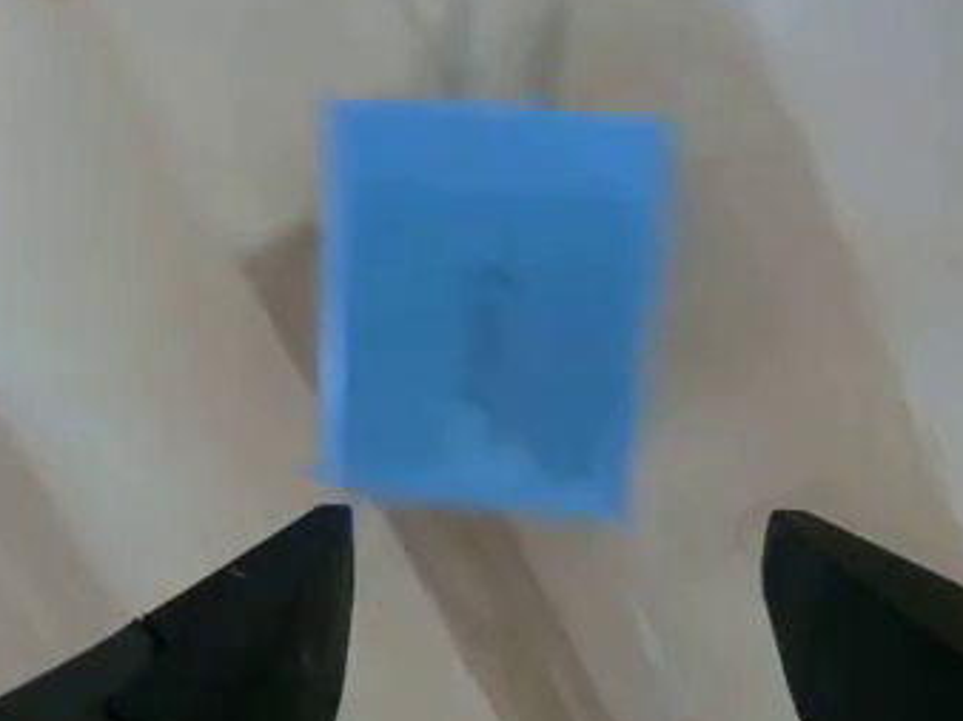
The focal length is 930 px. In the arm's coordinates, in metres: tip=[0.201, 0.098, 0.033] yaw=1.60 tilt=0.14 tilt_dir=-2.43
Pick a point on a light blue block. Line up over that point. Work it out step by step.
Light blue block: at (494, 200)
Spot straight below the gripper: (562, 490)
Gap right in the picture ≈ -0.010 m
Gap up in the picture ≈ 0.038 m
Picture right, in the arm's axes = (cos(yaw), sin(yaw)) = (cos(1.60), sin(1.60)) = (-0.029, 1.000)
Picture up, in the arm's axes = (-sin(yaw), cos(yaw)) = (-1.000, -0.029)
Move = gap right × picture right + gap up × picture up = -0.010 × (-0.029, 1.000) + 0.038 × (-1.000, -0.029) = (-0.038, -0.011) m
New position = tip + move = (0.201, 0.098) + (-0.038, -0.011) = (0.163, 0.087) m
Length of the move = √((-0.038)² + (-0.011)²) = 0.040 m
Already lined up (within 0.02 m)? 0.040 ≥ 0.02, so no
